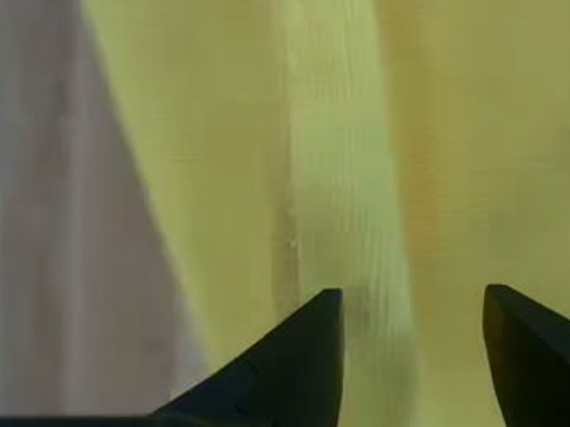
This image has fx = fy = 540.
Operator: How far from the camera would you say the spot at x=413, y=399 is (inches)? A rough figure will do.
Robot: Looks like 6 in.
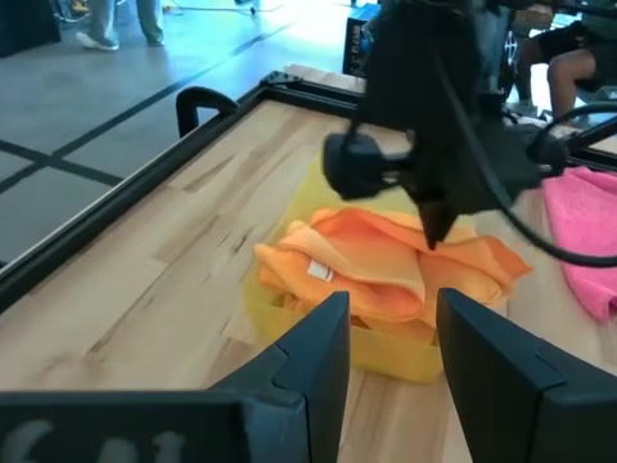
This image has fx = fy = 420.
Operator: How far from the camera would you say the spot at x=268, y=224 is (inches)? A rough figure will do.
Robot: Looks like 20 in.
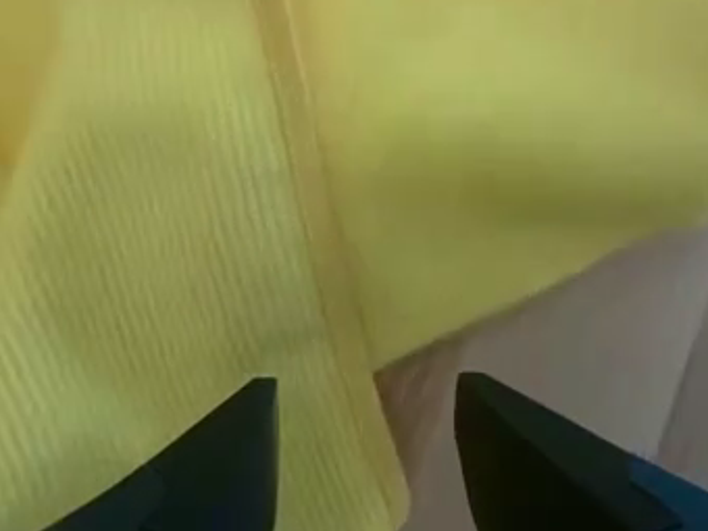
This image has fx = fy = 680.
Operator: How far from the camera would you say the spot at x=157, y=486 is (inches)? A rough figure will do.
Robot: Looks like 3 in.
